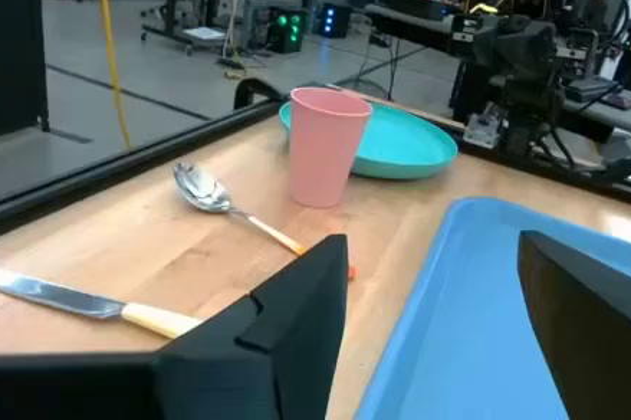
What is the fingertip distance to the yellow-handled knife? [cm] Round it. 30cm.
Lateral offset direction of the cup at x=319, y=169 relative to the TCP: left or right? Left.
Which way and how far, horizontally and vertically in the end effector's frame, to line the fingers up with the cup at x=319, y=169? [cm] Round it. Left: 8cm, down: 11cm.
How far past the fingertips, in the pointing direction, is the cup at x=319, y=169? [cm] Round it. 34cm.
